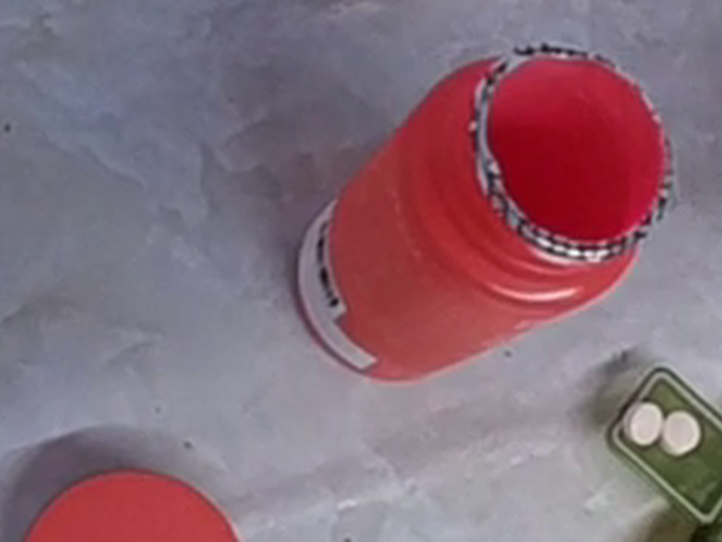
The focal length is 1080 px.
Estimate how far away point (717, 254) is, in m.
0.310
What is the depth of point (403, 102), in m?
0.304
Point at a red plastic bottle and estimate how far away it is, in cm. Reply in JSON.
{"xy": [504, 211], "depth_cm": 18.1}
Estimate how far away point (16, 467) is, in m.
0.245
